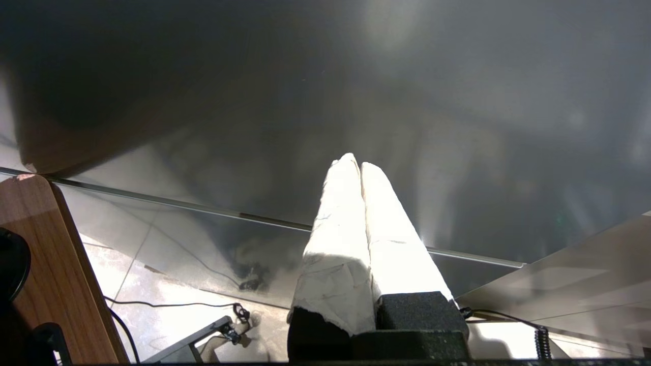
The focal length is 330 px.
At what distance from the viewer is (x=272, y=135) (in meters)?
0.170

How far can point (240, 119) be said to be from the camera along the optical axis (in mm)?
165

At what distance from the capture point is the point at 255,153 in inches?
7.34

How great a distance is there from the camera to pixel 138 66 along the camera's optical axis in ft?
0.488

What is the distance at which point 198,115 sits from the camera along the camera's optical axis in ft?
0.554

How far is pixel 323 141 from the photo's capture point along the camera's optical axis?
0.545ft

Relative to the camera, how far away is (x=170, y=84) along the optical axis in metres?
0.154

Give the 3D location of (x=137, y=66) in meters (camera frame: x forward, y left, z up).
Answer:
(0.149, 0.086, 0.055)

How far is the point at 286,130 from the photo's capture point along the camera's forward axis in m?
0.165

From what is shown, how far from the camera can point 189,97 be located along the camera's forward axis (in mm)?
159

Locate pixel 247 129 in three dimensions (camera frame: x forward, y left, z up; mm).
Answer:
(170, 41, 30)

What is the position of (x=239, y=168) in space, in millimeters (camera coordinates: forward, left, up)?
(203, 53, 12)
